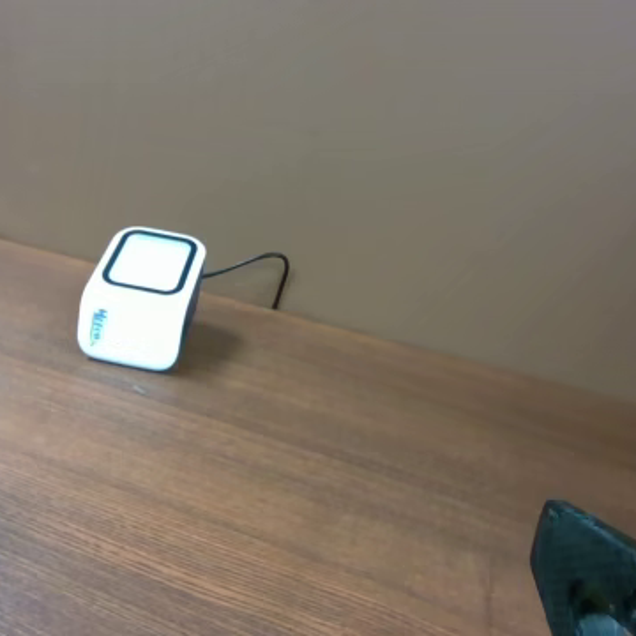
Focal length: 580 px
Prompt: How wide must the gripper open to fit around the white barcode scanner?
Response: 0.094 meters wide.

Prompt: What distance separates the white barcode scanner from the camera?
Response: The depth is 0.496 meters.

